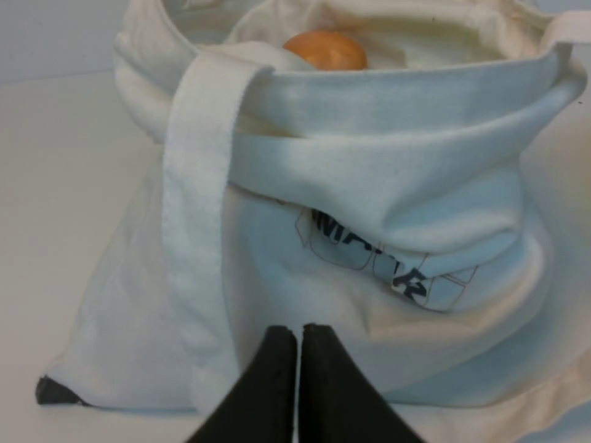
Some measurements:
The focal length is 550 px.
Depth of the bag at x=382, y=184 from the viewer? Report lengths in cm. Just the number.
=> 19.2
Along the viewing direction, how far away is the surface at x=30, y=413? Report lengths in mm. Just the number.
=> 265
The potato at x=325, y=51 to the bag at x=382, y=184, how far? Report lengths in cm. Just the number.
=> 13.2
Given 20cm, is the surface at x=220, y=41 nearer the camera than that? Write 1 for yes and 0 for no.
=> 0
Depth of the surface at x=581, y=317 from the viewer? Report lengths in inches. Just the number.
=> 11.4
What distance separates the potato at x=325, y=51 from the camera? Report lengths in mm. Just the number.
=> 298
